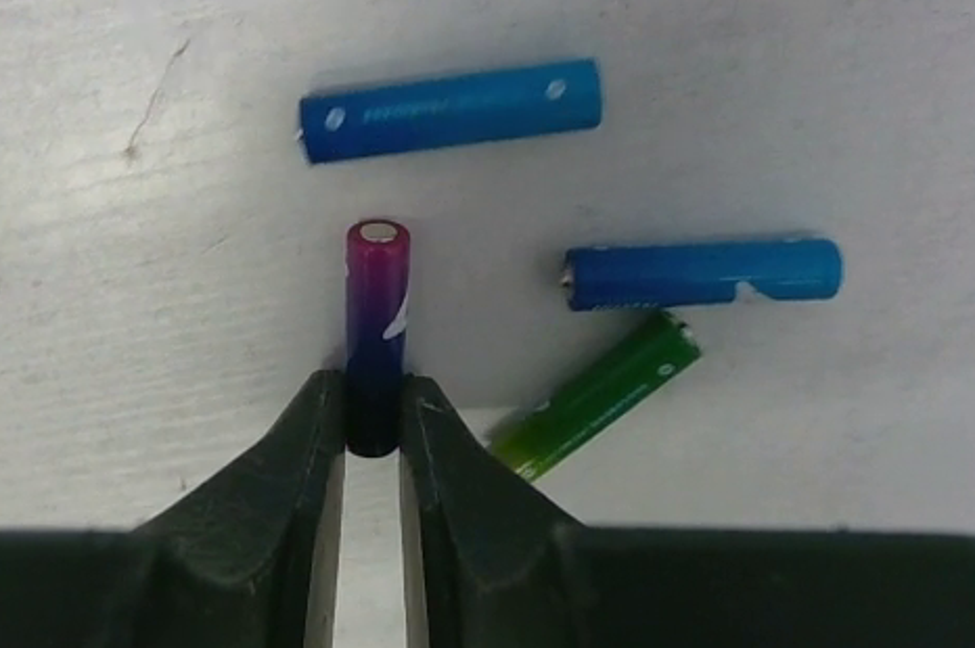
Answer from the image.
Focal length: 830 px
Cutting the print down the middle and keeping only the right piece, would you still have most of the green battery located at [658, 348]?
yes
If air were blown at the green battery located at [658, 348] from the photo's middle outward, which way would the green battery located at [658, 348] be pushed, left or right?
right
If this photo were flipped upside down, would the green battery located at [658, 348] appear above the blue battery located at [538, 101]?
yes
